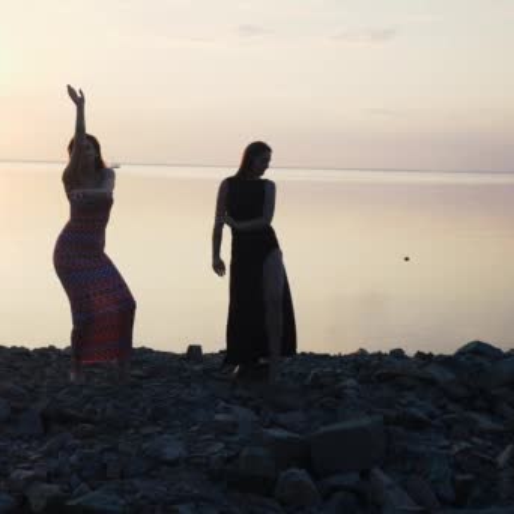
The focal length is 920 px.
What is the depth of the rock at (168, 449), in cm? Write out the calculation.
Endpoints: (144, 449), (187, 449)
Real span: about 32.0 cm
Span in pixels = 187 - 144 = 43 px
Depth = focal length * real span / span in pixels = 920 * 32.0 / 43 = 684.7 cm
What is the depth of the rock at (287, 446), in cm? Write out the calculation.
Endpoints: (263, 444), (307, 444)
Real span: about 32.3 cm
Span in pixels = 307 - 263 = 44 px
Depth = focal length * real span / span in pixels = 920 * 32.3 / 44 = 675.4 cm
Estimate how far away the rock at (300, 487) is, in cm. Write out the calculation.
Endpoints: (274, 493), (320, 493)
Real span: about 31.5 cm
Span in pixels = 320 - 274 = 46 px
Depth = focal length * real span / span in pixels = 920 * 31.5 / 46 = 630.0 cm
